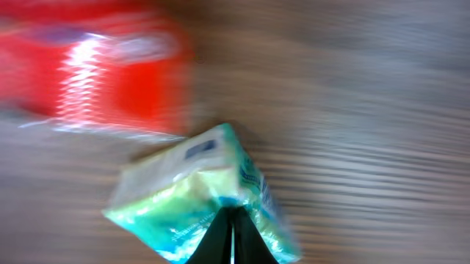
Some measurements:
The in-plane displacement between the gripper axis and the orange plastic-wrapped tissue pack amounts to 4cm left and 6cm up.
Lining the jaws up with the small green packet requires a translation of 1cm left and 2cm up.
